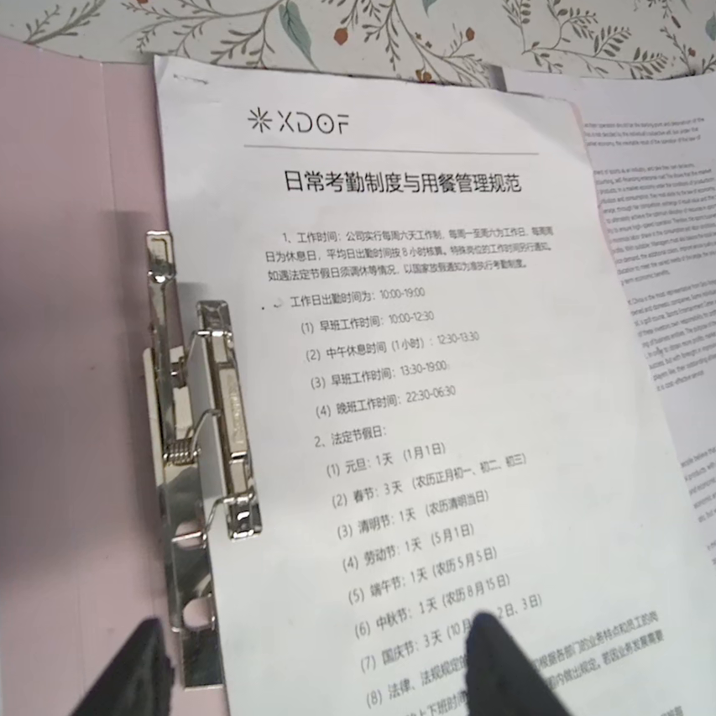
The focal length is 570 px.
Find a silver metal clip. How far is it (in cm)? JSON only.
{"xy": [177, 417], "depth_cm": 18.2}
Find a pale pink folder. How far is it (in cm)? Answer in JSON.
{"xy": [60, 117], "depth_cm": 19.5}
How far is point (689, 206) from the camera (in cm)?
35.1
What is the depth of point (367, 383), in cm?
21.6
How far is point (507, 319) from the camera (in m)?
0.255
